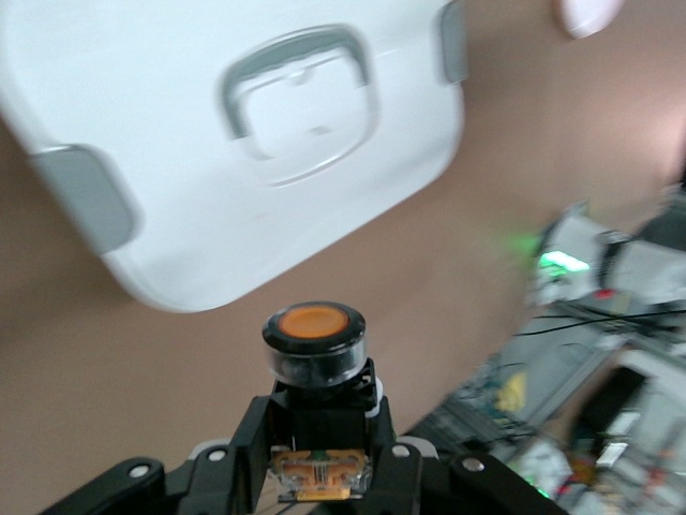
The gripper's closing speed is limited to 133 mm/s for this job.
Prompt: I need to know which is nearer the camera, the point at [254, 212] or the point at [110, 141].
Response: the point at [110, 141]

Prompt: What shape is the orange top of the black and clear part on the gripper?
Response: It is round, like a flat disc.

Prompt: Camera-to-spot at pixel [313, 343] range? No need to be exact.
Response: 0.13 metres

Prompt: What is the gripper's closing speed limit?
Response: 133 mm/s

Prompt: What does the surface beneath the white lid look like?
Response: A plain brown surface

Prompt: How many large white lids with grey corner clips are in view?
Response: One

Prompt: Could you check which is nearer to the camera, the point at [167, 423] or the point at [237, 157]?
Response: the point at [237, 157]

